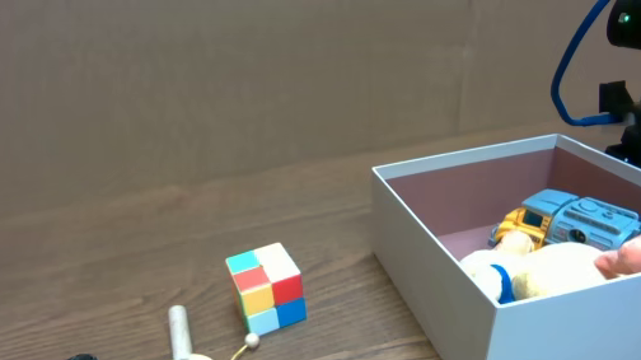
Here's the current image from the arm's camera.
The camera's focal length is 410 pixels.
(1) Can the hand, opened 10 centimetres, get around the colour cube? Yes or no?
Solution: Yes
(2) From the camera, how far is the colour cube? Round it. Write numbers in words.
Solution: Thirty-two centimetres
